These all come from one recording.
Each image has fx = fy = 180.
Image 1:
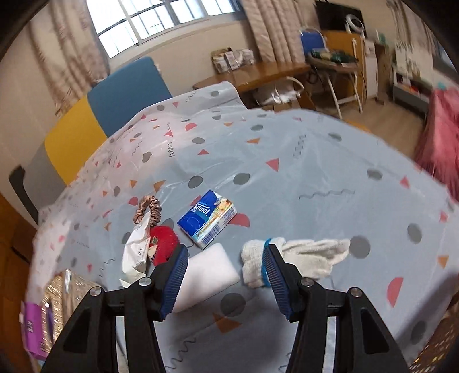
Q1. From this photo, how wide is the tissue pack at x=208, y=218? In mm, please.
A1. roughly 74 mm

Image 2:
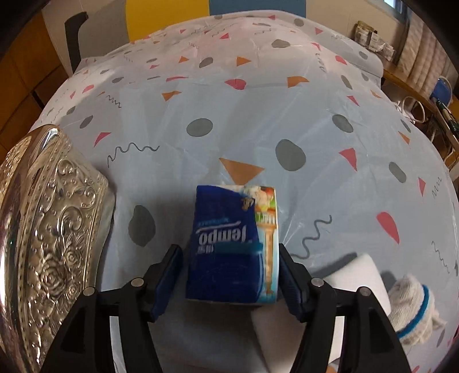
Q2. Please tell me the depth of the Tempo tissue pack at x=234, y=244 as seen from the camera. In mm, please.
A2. roughly 94 mm

